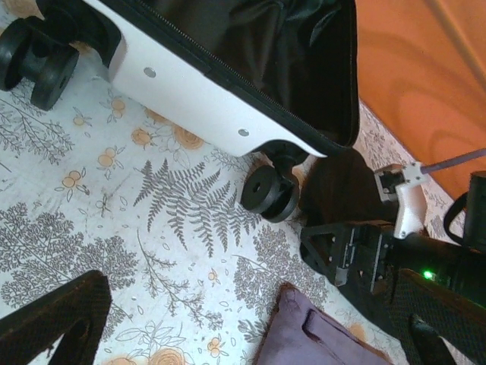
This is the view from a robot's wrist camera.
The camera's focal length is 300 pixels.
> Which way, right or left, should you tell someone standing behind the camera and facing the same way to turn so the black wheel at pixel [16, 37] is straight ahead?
left
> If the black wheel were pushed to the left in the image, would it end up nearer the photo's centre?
no
